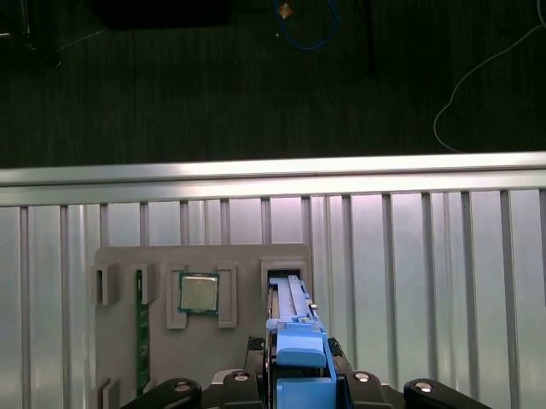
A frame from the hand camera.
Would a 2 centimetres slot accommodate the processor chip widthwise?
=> no
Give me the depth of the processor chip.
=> about 30.8 centimetres
